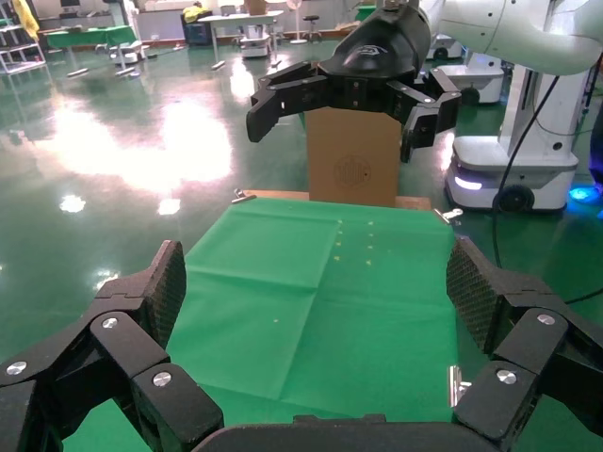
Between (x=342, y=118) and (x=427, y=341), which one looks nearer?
(x=427, y=341)

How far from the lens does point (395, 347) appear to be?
729 millimetres

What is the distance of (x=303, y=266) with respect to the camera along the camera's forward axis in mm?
928

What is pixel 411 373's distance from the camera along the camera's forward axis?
2.228ft

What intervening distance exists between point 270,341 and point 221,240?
35.7 cm

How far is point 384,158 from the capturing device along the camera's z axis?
193.3 cm

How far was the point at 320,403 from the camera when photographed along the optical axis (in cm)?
63.0

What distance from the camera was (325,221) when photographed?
1094 mm

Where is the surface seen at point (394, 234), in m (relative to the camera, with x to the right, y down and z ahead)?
(0.233, 0.021, 1.042)

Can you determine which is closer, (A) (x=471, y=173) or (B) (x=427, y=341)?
(B) (x=427, y=341)

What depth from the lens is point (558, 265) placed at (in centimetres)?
201.6

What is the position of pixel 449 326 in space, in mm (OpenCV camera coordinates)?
(276, 188, 769)

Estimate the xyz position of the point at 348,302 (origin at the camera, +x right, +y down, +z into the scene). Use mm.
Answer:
(93, 155, 827)

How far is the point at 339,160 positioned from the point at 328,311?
126.4cm

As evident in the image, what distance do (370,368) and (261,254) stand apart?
0.388 m

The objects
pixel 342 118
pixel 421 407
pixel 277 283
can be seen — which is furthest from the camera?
pixel 342 118

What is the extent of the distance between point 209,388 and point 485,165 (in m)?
2.162

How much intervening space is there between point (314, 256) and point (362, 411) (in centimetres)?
40.7

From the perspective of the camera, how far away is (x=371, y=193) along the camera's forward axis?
2041mm

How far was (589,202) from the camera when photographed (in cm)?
247.5

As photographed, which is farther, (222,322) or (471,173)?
(471,173)

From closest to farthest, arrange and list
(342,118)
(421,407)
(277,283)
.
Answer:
(421,407) → (277,283) → (342,118)

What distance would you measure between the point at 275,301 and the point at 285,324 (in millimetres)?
64
